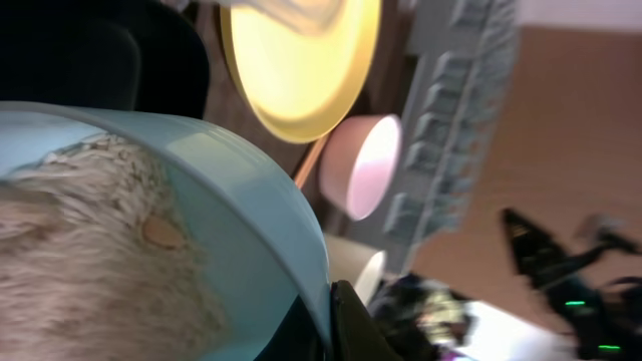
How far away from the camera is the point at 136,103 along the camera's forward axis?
0.550 feet

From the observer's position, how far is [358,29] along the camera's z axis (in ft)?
1.006

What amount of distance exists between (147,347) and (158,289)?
2.1 cm

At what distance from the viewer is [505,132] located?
0.943 meters

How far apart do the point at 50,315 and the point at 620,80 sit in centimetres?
113.2

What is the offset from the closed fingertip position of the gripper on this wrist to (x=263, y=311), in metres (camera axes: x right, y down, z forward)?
(-0.022, 0.015, 0.026)

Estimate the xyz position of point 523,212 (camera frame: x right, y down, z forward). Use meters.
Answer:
(0.573, 0.088, 0.930)

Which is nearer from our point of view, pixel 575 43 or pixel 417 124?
pixel 417 124

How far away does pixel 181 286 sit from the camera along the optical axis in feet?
0.393

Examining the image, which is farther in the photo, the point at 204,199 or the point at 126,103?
the point at 126,103

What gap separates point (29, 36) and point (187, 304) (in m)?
0.121

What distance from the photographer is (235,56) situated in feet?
0.652

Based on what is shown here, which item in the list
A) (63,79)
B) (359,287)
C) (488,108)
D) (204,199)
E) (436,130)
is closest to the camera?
(204,199)

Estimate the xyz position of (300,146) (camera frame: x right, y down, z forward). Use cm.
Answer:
(-2.2, -3.3, 30.9)

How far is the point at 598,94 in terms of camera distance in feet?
2.729

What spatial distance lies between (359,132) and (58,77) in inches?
9.44

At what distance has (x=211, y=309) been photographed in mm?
123

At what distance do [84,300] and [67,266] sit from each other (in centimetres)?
1.3

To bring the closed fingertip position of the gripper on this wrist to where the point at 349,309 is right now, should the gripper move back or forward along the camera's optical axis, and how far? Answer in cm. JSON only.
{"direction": "back", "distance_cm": 2.3}

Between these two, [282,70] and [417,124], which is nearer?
[282,70]

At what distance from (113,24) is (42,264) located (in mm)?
108

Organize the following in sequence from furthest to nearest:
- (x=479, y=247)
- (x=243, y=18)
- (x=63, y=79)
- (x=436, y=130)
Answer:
1. (x=479, y=247)
2. (x=436, y=130)
3. (x=243, y=18)
4. (x=63, y=79)

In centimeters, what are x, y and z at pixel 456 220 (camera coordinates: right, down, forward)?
(39.4, 11.5, 96.2)

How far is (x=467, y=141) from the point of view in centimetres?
80.9

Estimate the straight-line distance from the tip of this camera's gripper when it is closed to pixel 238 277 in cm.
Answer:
4.1

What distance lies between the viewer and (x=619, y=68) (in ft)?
2.659

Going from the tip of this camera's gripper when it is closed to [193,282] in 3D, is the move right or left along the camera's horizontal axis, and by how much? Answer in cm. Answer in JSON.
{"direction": "left", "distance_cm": 4.8}
